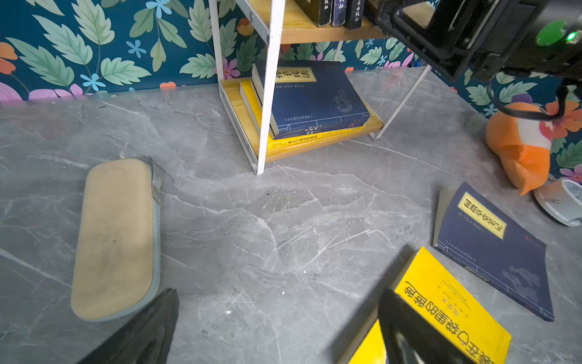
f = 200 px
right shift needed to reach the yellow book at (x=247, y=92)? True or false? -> False.
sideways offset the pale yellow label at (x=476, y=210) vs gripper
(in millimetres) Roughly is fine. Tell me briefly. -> For the pale yellow label at (x=476, y=210): 357 mm right.
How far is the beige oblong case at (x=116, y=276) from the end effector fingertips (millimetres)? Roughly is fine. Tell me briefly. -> Estimated at 198 mm.
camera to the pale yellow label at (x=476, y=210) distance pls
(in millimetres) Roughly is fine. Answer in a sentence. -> It's 363 mm away.
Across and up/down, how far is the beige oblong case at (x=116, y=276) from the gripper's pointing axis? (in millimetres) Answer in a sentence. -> To line the gripper up with the beige oblong case at (x=116, y=276) in its own frame, it should move 161 mm left and 80 mm down.
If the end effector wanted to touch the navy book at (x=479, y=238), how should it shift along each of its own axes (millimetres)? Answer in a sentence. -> The fingertips will meet the navy book at (x=479, y=238) after a gripper-frame move of 351 mm right, 147 mm down and 208 mm forward.
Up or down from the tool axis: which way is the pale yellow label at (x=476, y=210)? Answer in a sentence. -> To aim directly at the pale yellow label at (x=476, y=210), the end effector must shift, in its own frame, down.
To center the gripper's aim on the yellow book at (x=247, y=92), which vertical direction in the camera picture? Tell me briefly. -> Up, as the camera sees it.
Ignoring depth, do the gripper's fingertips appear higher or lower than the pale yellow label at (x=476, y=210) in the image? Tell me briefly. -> In the image, the gripper's fingertips appear lower than the pale yellow label at (x=476, y=210).
